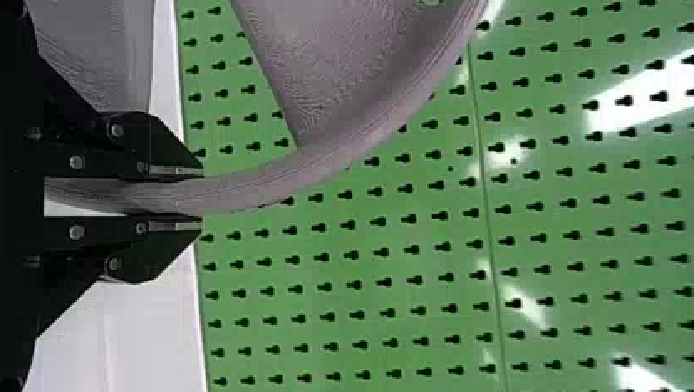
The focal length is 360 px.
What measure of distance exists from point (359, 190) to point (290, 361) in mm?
311

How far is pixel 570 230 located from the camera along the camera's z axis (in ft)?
1.84

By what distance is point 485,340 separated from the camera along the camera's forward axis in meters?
0.57

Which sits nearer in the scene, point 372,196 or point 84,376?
point 84,376

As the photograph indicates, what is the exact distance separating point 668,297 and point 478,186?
32.6 centimetres

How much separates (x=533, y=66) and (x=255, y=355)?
0.66 metres

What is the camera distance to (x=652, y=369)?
1.776ft

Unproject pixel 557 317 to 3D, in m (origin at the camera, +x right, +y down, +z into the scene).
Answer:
(0.329, 0.191, 0.561)

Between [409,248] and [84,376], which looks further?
[409,248]

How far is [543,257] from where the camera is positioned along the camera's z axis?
56.6 centimetres

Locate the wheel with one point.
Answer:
[326, 158]

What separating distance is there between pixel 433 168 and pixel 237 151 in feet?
1.10

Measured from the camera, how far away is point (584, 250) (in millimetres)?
559

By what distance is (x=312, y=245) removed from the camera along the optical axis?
1.999ft

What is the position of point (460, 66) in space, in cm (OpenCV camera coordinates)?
(18.5, -21.2, 59.1)

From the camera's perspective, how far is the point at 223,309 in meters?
0.62

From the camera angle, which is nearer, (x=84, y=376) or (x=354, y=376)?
(x=84, y=376)

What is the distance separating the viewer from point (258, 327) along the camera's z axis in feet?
2.02
